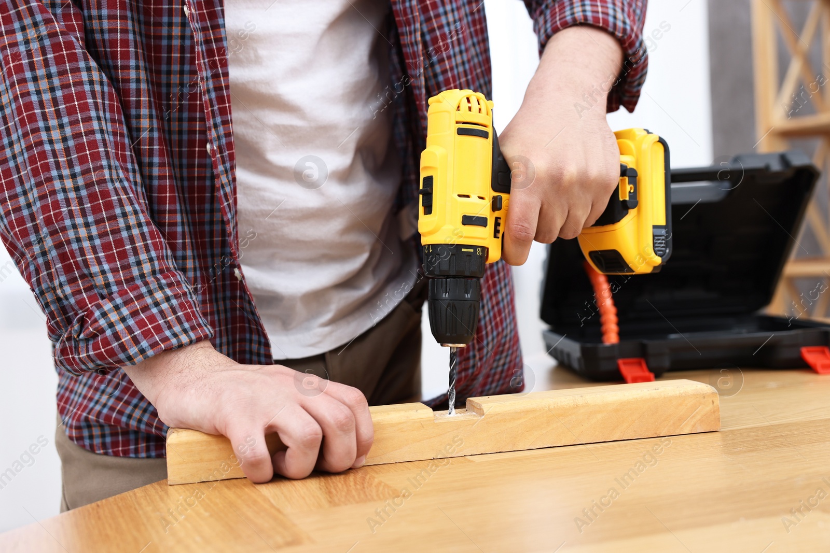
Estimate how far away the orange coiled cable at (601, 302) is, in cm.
103.1
